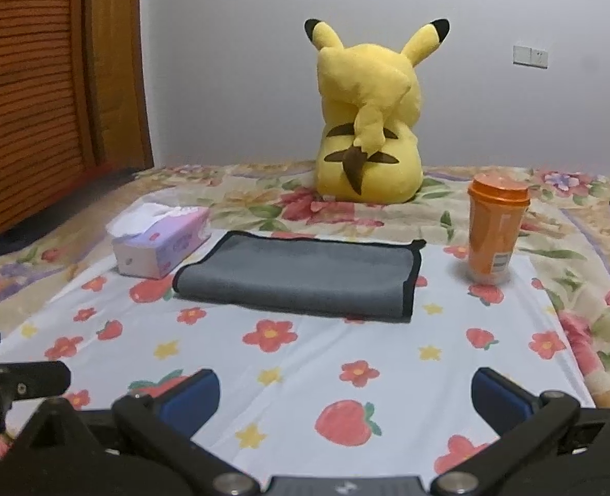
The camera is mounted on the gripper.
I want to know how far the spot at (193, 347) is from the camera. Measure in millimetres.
Around 386 millimeters
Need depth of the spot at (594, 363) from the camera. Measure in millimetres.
Around 310 millimeters
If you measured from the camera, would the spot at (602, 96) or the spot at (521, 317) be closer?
The spot at (521, 317)
